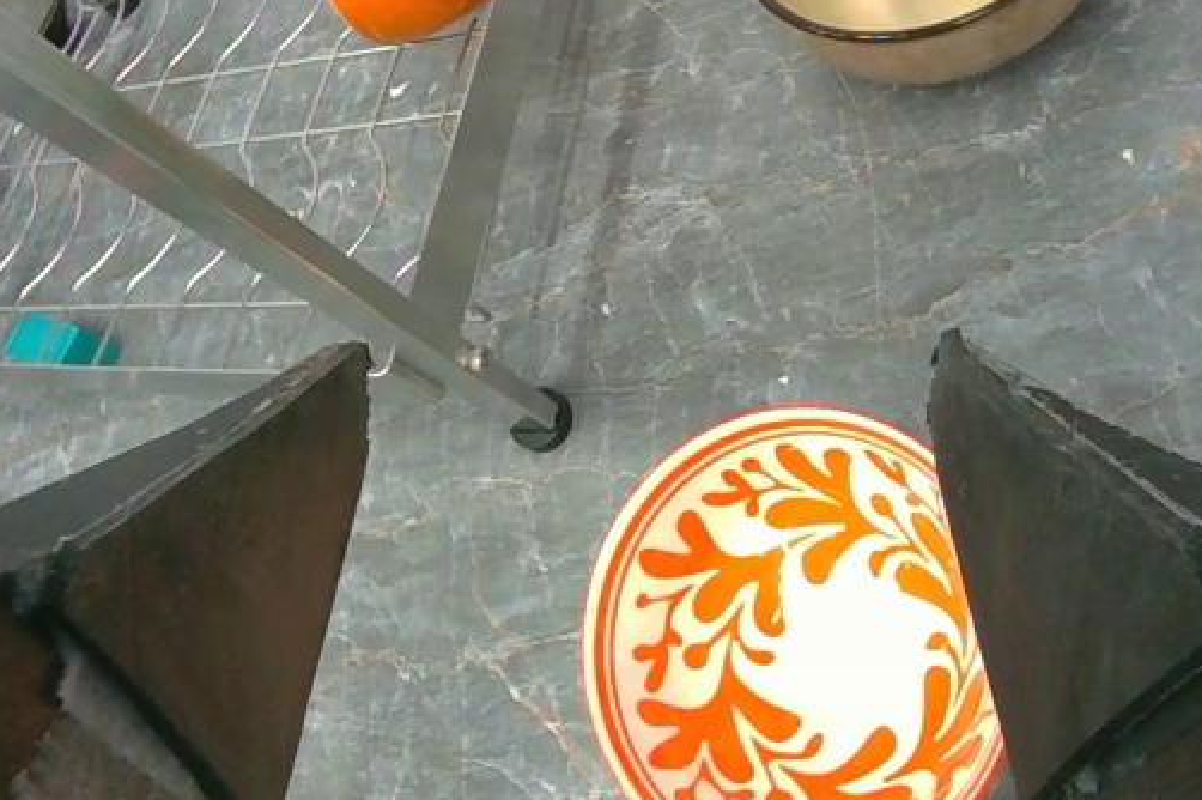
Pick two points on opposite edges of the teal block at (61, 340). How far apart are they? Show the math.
Physical size ≈ 5.1 cm
Edge pixels: (11, 337), (118, 344)
Size in pixels = √((118 − 11)² + (344 − 337)²) = 107 px
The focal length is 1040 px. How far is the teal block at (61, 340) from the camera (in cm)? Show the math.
Distance from the camera = focal length × physical size / size in pixels = 1040 × 5.1 / 107 = 49.6 cm
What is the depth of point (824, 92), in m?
0.397
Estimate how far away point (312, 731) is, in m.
0.368
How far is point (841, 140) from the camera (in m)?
0.384
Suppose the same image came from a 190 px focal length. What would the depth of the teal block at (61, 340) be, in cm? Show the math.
Distance from the camera = focal length × physical size / size in pixels = 190 × 5.1 / 107 = 9.1 cm
